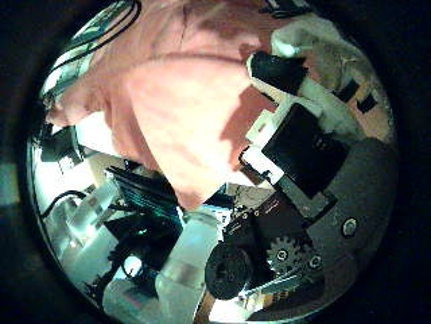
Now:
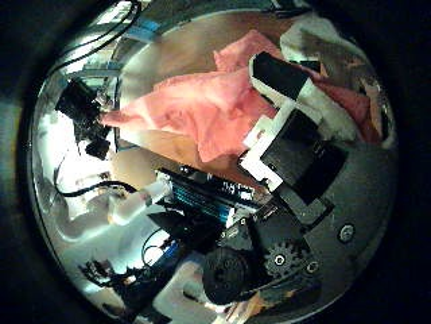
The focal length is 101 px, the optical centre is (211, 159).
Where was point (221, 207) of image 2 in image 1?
[170, 207]
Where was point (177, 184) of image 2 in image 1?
[123, 183]
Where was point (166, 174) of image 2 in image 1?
[111, 173]
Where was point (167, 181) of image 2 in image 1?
[113, 181]
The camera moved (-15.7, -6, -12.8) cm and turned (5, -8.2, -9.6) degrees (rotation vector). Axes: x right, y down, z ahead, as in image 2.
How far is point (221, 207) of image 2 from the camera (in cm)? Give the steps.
In image 1: (170, 207)
Lens distortion: too large to triangulate
Depth by eye ≈ 40.7 cm
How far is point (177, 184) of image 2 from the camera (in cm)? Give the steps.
In image 1: (123, 183)
Lens distortion: too large to triangulate
Depth by eye ≈ 50.0 cm
